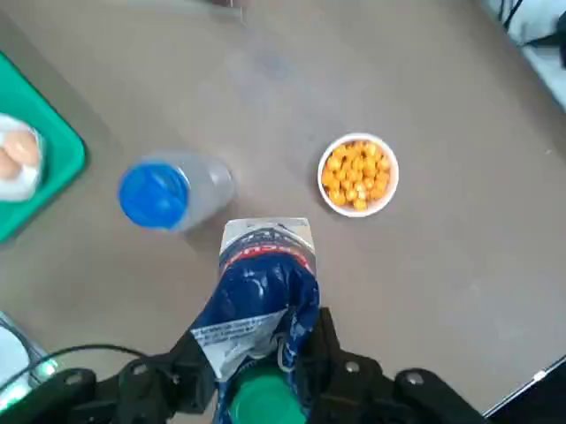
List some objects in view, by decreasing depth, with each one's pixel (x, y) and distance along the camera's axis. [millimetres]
1. green tray: [65, 151]; 538 mm
2. white egg bowl: [25, 185]; 516 mm
3. brown egg: [10, 169]; 503 mm
4. brown egg: [21, 146]; 502 mm
5. clear bottle with blue cap: [176, 192]; 309 mm

